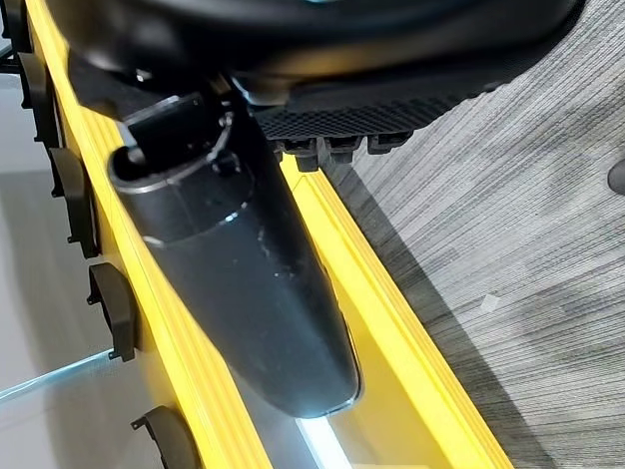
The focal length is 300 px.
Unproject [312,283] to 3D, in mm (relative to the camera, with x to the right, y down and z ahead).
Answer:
(0, 11, 69)

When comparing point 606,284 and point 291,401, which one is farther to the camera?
point 606,284

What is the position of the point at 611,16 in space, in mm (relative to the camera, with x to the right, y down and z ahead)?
(473, -345, 472)

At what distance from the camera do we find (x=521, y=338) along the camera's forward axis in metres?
0.66

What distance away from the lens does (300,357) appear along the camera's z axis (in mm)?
76

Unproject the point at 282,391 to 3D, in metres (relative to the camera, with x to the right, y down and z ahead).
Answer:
(-0.009, 0.044, 0.084)

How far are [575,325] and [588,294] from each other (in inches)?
2.68

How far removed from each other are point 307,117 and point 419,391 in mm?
678

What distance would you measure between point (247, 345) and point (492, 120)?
72.4 cm

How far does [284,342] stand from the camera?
0.07 meters

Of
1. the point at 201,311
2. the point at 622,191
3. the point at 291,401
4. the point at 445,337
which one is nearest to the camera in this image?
the point at 201,311

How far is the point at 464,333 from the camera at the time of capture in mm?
749

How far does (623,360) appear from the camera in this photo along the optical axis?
1.753 ft

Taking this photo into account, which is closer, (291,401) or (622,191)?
(291,401)

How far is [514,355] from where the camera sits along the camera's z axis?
0.67m

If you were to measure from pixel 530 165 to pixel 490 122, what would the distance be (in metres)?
0.12

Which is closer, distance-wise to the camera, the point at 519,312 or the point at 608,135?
the point at 608,135

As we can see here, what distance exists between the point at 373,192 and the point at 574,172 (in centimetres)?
44.2

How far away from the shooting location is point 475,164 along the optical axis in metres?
0.67

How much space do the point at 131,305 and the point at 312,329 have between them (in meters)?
0.57

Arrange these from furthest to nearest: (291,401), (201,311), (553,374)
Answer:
(553,374)
(291,401)
(201,311)

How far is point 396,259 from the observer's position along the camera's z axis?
33.74 inches

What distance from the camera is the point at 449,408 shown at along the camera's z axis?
1.846 feet
